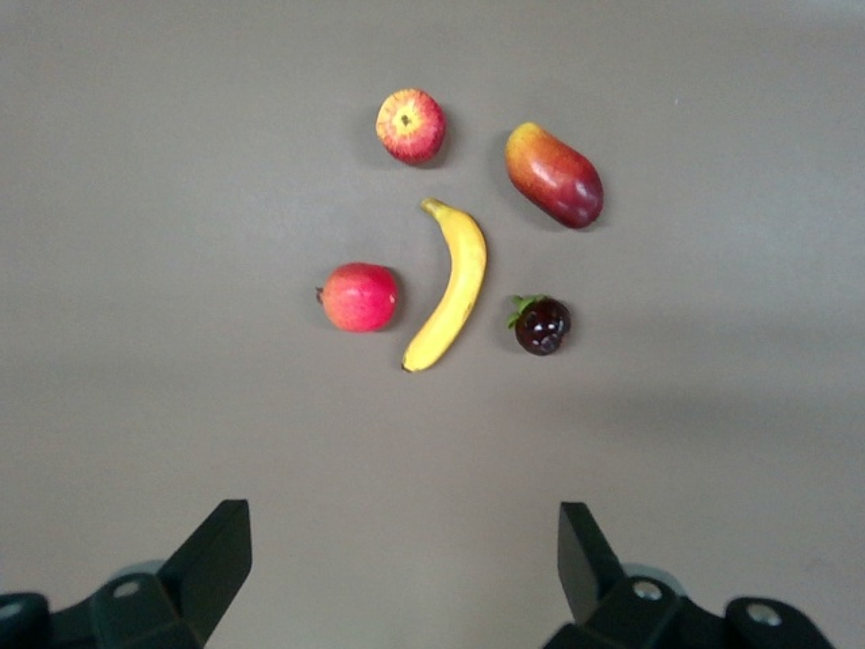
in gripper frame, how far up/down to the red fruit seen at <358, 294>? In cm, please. For the arm to point straight at the red fruit seen at <358, 294>, its up/down shift in the gripper frame is 6.6 centimetres up.
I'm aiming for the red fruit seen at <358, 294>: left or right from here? For the red fruit seen at <358, 294>, it's left.
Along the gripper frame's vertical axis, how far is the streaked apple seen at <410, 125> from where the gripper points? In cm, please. The gripper's vertical error to the streaked apple seen at <410, 125>, expressed in its own frame, is 23.3 centimetres up.
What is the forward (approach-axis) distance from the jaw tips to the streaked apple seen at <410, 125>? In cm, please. 37.2 centimetres in the pointing direction.
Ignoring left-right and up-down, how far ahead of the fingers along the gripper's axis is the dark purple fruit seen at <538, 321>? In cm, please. 37.7 centimetres in the pointing direction.
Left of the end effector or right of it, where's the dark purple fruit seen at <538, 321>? The answer is right.
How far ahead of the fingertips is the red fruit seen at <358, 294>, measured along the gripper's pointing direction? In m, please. About 0.382 metres, forward only.
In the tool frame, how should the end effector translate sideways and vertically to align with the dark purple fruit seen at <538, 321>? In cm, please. It's 11.4 centimetres to the right and 3.9 centimetres up.
